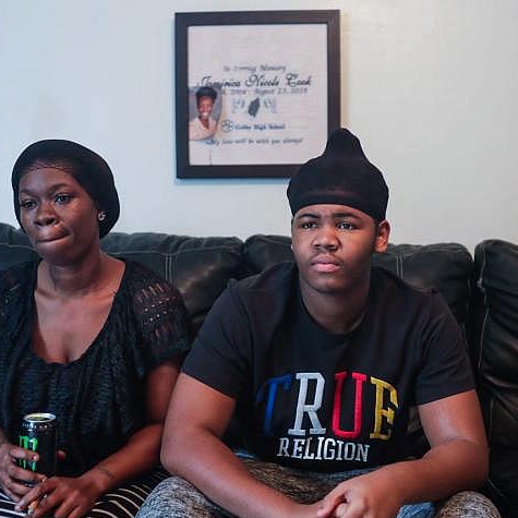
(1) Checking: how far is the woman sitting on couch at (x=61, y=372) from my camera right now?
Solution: In this image, the depth of the woman sitting on couch at (x=61, y=372) is roughly 2172 millimetres.
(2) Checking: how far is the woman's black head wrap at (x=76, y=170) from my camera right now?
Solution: In this image, the depth of the woman's black head wrap at (x=76, y=170) is roughly 2166 millimetres.
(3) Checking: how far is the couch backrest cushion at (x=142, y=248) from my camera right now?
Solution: In this image, the depth of the couch backrest cushion at (x=142, y=248) is roughly 2662 millimetres.
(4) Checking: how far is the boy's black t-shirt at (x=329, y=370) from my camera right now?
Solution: In this image, the depth of the boy's black t-shirt at (x=329, y=370) is roughly 2092 millimetres.
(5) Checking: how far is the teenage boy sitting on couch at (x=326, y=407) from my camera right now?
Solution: In this image, the depth of the teenage boy sitting on couch at (x=326, y=407) is roughly 2087 millimetres.
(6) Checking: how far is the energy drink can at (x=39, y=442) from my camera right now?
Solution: In this image, the depth of the energy drink can at (x=39, y=442) is roughly 1929 millimetres.
